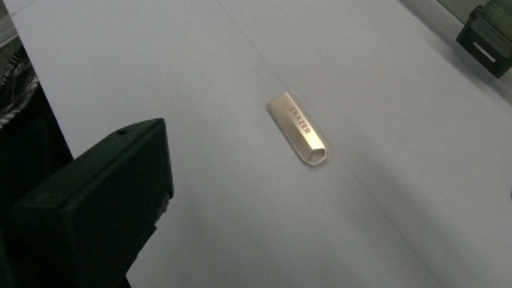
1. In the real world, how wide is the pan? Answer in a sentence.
This photo doesn't show any pan.
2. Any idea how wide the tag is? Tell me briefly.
13 mm or so.
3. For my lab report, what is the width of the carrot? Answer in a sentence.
I don't see a carrot.
